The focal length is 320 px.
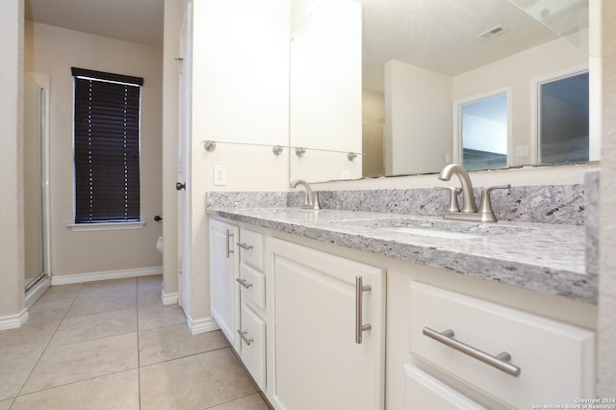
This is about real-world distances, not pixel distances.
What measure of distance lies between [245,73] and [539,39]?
1.56 metres

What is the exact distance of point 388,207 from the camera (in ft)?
4.70

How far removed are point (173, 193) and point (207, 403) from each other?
1697 millimetres

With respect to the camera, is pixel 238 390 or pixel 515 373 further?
pixel 238 390

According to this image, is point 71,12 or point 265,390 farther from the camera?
point 71,12

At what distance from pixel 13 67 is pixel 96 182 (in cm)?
142

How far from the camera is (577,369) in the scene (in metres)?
0.36

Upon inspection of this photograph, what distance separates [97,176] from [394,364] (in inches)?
142

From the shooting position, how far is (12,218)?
2090mm

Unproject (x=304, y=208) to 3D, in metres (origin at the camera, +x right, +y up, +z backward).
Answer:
(-0.02, -0.02, -1.88)

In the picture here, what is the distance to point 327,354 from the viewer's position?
2.59 feet

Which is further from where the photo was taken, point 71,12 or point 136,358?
point 71,12

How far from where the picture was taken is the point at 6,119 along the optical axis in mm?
2045

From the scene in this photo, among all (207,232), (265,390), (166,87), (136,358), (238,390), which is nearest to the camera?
(265,390)

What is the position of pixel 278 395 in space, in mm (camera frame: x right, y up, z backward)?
(-96, -624, -1053)

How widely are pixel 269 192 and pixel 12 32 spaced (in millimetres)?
1944

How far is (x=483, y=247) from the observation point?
504 mm

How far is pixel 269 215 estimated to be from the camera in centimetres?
137

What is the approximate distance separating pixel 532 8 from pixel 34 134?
3.43 metres

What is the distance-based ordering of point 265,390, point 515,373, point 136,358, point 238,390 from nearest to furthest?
point 515,373 < point 265,390 < point 238,390 < point 136,358

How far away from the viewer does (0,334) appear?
6.45ft

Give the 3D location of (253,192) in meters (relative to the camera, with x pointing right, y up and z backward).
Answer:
(-0.35, 0.08, -2.05)

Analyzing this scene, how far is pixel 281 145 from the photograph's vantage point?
215 cm
